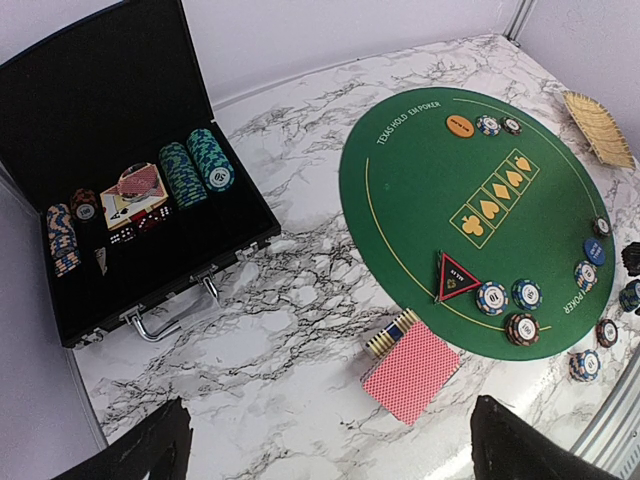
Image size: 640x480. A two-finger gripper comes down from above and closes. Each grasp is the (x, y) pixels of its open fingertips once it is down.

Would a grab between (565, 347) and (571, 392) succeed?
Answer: No

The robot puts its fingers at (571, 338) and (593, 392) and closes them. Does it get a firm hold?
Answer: Yes

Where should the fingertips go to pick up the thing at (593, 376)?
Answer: [[578, 345], [584, 389]]

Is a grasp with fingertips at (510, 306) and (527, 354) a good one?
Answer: Yes

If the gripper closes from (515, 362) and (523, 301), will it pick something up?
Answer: Yes

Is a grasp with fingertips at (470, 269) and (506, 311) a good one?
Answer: Yes

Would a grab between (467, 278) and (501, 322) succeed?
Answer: No

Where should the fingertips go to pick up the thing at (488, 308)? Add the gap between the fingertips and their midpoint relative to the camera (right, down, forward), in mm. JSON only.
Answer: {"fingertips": [[471, 320], [479, 272]], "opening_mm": 65, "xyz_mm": [182, 59, 379]}

